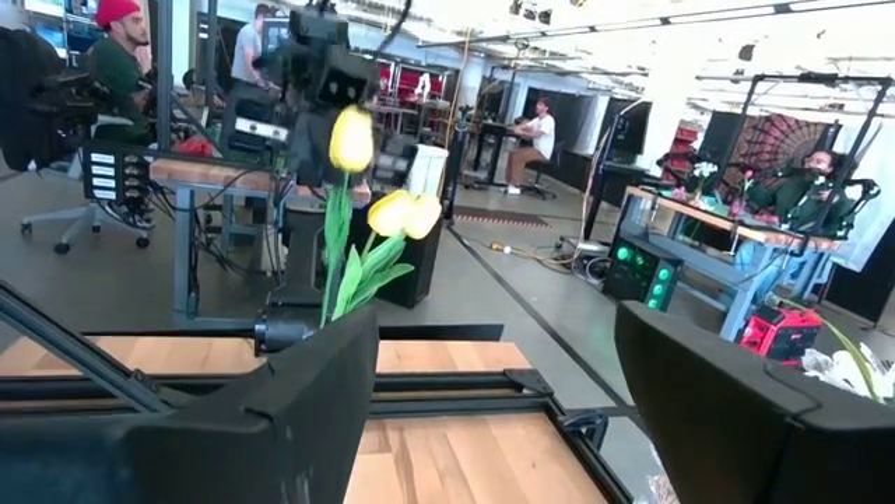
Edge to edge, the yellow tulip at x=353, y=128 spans 3.8 cm.
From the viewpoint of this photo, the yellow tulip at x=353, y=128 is 40.9 cm away.
